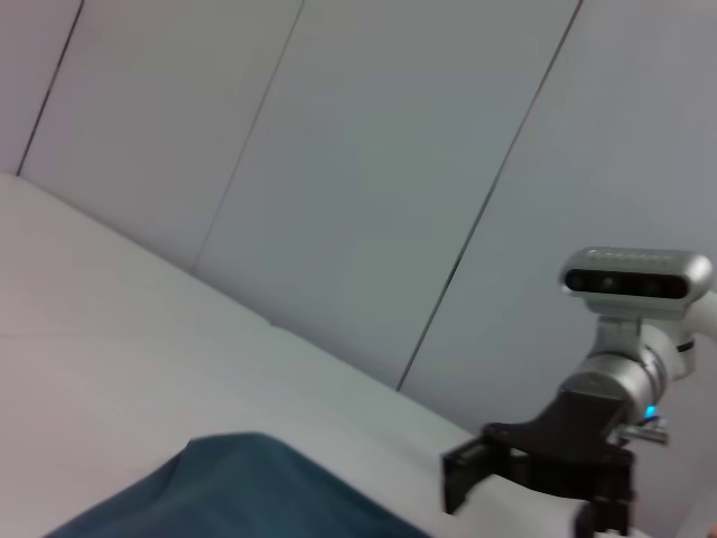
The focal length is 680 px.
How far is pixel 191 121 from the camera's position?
42.89 inches

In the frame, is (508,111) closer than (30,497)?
No

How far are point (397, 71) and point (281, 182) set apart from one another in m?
0.234

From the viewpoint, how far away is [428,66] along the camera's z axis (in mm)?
952

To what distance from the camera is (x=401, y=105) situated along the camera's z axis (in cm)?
96.5

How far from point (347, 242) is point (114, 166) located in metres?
0.435

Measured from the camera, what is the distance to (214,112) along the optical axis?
3.527 feet

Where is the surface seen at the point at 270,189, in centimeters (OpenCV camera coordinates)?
(-12.3, -12.7, 103.7)

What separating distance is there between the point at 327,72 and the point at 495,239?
13.87 inches

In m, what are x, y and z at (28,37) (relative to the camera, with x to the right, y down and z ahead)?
(-0.515, -0.377, 1.100)

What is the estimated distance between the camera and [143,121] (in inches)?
44.09

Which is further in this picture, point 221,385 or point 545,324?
point 545,324

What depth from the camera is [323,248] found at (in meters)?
1.002

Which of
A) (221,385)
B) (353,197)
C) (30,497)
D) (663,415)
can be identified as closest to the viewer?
(30,497)

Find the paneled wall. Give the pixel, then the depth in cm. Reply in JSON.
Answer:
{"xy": [370, 167], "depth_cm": 97.9}

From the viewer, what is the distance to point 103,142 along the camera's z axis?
1146 millimetres

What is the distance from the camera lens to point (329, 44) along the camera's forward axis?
1.009m

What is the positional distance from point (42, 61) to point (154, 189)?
0.947 feet
